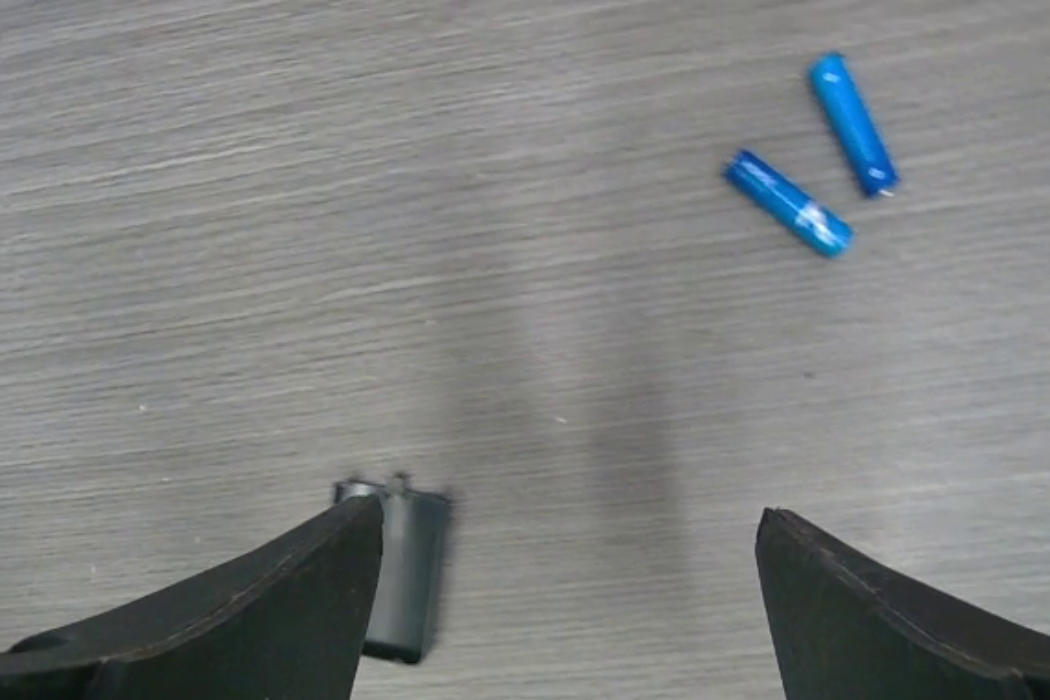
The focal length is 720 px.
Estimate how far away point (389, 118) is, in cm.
22.8
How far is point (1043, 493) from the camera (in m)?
0.214
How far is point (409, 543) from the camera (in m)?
0.236
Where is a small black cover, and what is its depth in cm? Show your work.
Location: (404, 576)
Edge pixels: (393, 475), (393, 660)
Span in pixels = 660 - 475 = 185 px
Physical span ~ 6.2 cm
Distance = focal length * physical span / span in pixels = 720 * 6.2 / 185 = 24.1 cm
